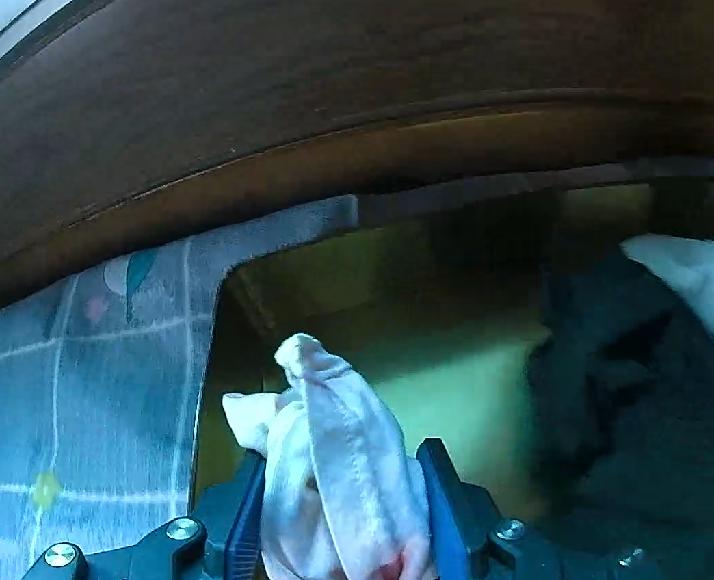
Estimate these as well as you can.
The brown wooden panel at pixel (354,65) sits 21.1 centimetres from the camera.
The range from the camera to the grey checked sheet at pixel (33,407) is 21.2 centimetres.
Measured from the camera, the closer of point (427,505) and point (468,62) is point (427,505).
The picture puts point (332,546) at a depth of 8.2 centimetres.
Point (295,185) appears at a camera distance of 26.0 centimetres.
